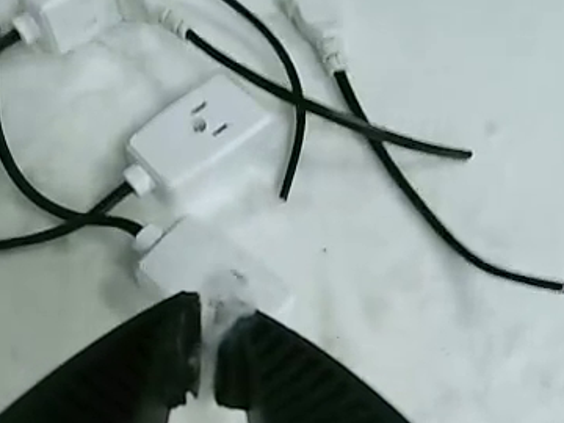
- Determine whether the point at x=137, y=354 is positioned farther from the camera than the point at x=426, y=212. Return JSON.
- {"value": false}
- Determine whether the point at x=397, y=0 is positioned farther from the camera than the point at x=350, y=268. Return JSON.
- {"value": true}
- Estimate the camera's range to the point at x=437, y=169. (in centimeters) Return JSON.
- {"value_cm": 27.9}
